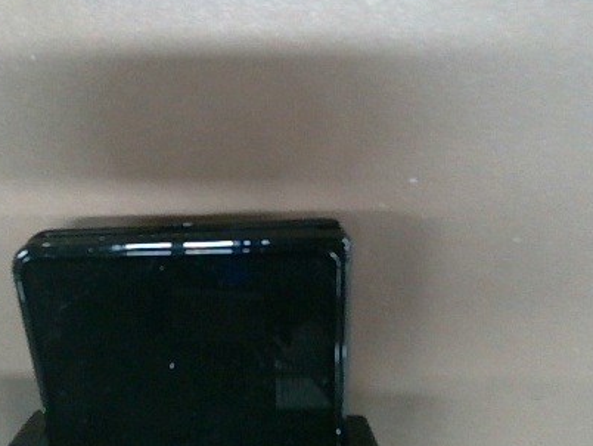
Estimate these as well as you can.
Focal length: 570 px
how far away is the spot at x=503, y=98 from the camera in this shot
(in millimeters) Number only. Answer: 127
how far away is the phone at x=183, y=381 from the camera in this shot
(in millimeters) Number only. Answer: 127
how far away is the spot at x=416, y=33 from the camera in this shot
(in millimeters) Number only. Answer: 123
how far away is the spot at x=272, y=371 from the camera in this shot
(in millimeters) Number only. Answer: 127
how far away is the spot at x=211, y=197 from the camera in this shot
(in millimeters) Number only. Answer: 132
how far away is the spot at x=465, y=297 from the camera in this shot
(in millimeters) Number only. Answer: 141
